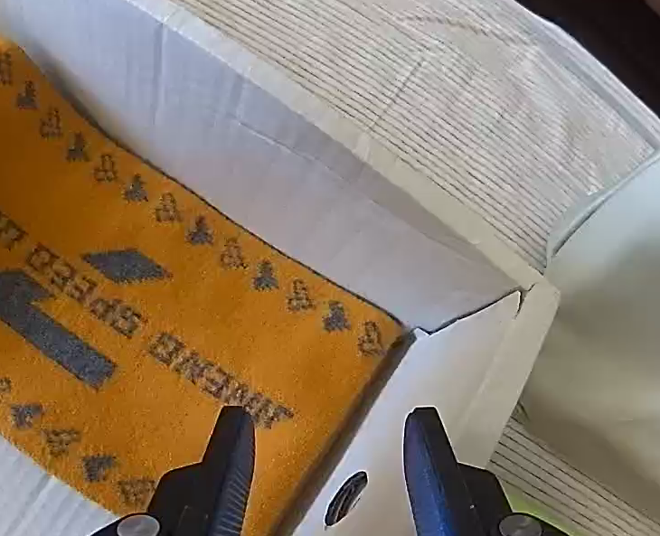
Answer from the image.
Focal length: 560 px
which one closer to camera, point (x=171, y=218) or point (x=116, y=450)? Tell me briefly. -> It's point (x=116, y=450).
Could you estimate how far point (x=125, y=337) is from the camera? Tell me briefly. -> It's 20.7 cm away.
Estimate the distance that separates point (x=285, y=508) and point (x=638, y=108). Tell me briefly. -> My estimate is 35.1 cm.
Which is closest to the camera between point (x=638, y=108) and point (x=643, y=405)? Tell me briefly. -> Point (x=643, y=405), I think.
